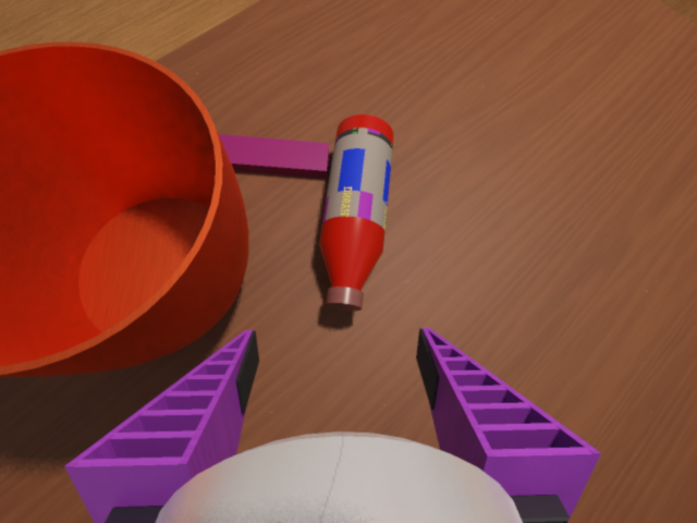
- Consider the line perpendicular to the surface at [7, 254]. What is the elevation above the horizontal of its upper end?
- Approximately 10 deg.
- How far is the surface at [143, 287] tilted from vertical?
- Approximately 90 deg.
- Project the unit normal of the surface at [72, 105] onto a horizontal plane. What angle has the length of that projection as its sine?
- Approximately 87 deg.
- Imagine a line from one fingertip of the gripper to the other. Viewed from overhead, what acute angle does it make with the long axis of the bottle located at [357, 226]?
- Approximately 82 deg.
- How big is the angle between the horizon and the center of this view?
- Approximately 71 deg.
